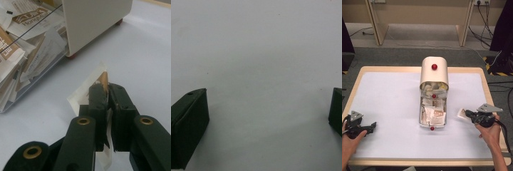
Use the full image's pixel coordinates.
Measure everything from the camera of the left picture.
> Distance of pixel [109, 54] from the lens? Tell me briefly.
22.9 cm.
> Give me the range from the camera to pixel [59, 78]. Tell me briefly.
20.2 cm, roughly.
> quick q: pixel [28, 32] under 37 cm from the cam? True or false?
true
> Compute the depth of pixel [72, 19] in camera coordinates. Tell me briefly.
I'd estimate 17.2 cm.
> how far away is pixel [72, 19] from pixel [103, 24]
Tell me briefly.
Roughly 6.8 cm.
> From where this photo was taken, how far away is pixel [103, 24]? Tell me briefly.
Close to 22.5 cm.
